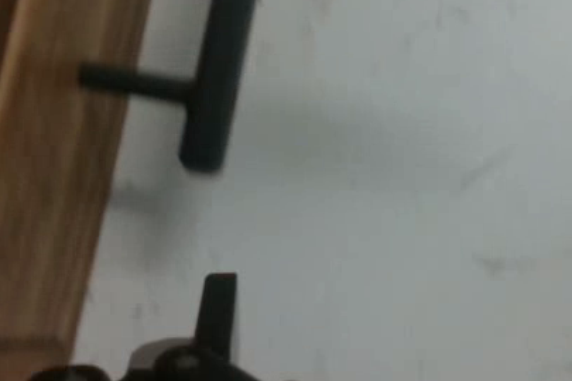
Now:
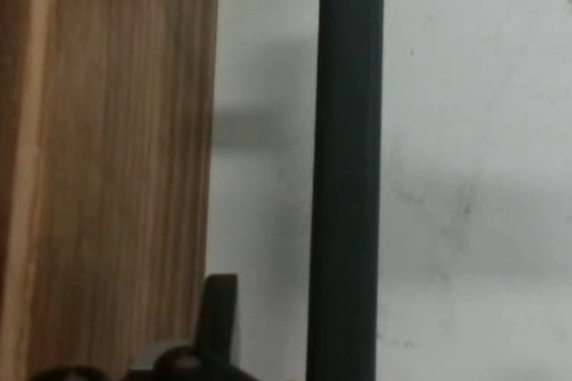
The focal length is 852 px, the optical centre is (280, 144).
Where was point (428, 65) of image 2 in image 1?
out of view
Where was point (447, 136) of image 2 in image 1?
out of view
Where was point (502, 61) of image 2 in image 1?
out of view
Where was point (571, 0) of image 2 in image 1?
out of view
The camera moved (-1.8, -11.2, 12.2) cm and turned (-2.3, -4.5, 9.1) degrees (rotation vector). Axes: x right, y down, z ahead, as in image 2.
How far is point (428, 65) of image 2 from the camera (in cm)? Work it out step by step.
Match in image 1: out of view, so can't triangulate
Estimated depth ≈ 27.1 cm
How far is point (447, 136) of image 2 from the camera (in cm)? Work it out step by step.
Match in image 1: out of view, so can't triangulate
Estimated depth ≈ 26.6 cm
